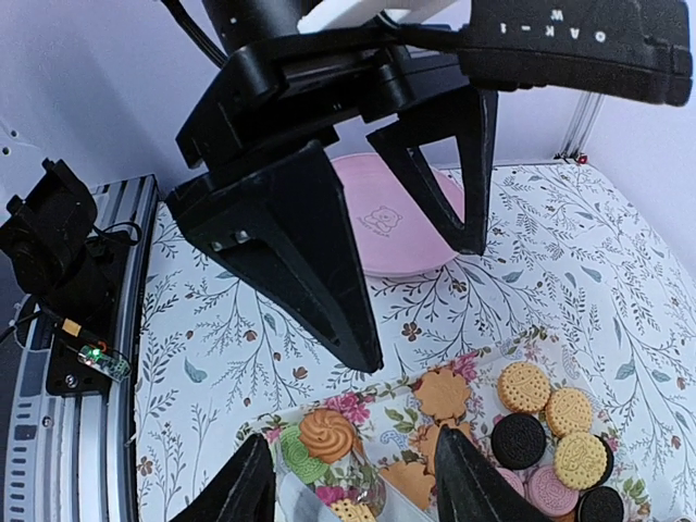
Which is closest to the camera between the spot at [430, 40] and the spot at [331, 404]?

Of the spot at [430, 40] and the spot at [331, 404], the camera is closer to the spot at [430, 40].

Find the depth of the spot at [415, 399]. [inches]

The range from the camera to the spot at [415, 399] is 10.5 inches.

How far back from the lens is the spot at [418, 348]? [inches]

The spot at [418, 348] sits 12.3 inches from the camera.

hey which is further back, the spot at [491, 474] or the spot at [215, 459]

Of the spot at [491, 474] and the spot at [215, 459], the one sitting further away is the spot at [215, 459].

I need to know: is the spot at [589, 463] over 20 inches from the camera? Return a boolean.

False

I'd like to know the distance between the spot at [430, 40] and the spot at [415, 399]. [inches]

The actual distance between the spot at [430, 40] and the spot at [415, 399] is close to 9.7 inches.

